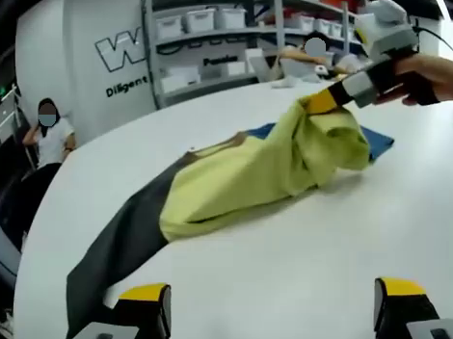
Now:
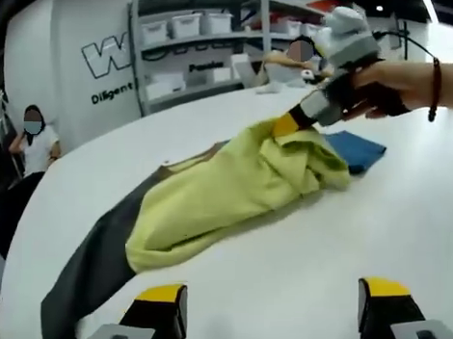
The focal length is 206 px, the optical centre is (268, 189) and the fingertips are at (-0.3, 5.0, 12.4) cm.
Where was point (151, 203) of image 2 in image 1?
[181, 183]
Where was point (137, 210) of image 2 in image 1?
[167, 189]
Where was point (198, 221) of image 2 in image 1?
[226, 199]
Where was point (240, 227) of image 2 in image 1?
[265, 207]
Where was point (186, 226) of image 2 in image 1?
[215, 203]
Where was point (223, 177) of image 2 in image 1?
[251, 160]
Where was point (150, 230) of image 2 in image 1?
[181, 205]
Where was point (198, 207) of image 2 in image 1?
[227, 186]
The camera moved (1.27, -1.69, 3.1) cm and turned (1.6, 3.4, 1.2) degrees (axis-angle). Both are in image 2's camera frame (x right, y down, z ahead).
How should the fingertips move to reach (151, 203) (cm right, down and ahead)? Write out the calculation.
Match in image 1: (181, 183)
Lens distortion: too large to triangulate
Depth ≈ 24.6 cm
Right of the camera ≈ -15.8 cm
Down from the camera ≈ 2.0 cm
Offset = (right, down, depth) - fingertips = (-15.8, 2.0, 24.6) - (-0.3, 5.0, 12.4) = (-15.5, -3.0, 12.2) cm
Would the fingertips close on that exact spot? no
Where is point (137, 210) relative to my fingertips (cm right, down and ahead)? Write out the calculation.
Match in image 1: (167, 189)
Lens distortion: too large to triangulate
Depth ≈ 23.8 cm
Right of the camera ≈ -17.9 cm
Down from the camera ≈ 2.9 cm
Offset = (right, down, depth) - fingertips = (-17.9, 2.9, 23.8) - (-0.3, 5.0, 12.4) = (-17.6, -2.1, 11.4) cm
Would the fingertips close on that exact spot? no
